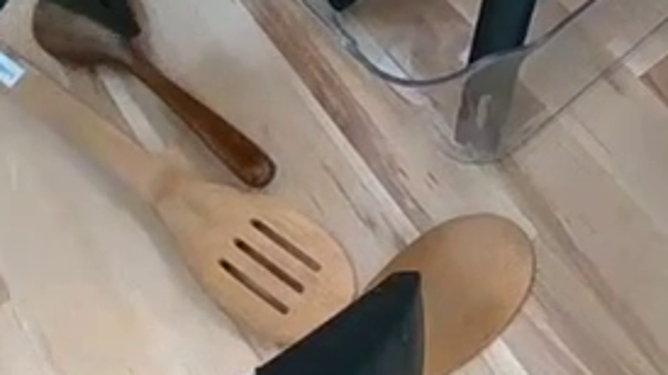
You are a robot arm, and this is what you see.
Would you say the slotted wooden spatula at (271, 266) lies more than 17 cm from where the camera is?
yes
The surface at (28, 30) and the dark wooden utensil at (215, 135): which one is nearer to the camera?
That would be the dark wooden utensil at (215, 135).
